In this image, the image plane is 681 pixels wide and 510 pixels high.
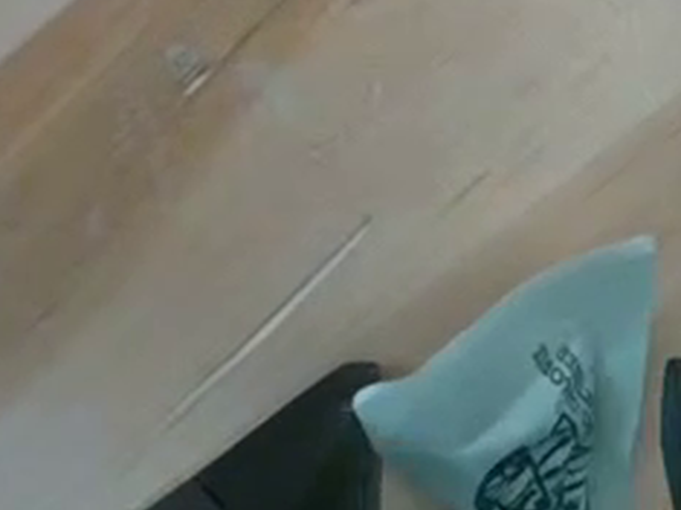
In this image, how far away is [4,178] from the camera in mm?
96

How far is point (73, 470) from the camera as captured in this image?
10.9 centimetres

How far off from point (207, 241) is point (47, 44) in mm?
25

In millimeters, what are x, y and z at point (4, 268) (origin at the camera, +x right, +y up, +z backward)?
(-34, -1, -100)

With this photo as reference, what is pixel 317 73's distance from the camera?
0.307 feet

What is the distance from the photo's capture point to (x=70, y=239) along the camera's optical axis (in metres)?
0.099

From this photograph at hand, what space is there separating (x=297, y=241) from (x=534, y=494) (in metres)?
0.037

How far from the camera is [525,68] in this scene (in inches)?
3.72

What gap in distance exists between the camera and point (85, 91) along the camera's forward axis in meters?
0.093

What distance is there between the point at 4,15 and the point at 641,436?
8.4 centimetres

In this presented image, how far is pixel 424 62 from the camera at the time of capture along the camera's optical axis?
3.69 inches

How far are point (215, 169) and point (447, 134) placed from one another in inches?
0.94

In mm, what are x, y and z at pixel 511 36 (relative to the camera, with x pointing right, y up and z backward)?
(17, 22, -93)

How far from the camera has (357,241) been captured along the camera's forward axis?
3.97 inches

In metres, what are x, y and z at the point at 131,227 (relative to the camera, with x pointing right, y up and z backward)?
(-0.021, 0.003, -0.099)

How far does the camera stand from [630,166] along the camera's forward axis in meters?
0.099

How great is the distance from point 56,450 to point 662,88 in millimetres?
77

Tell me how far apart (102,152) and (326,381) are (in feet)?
0.106
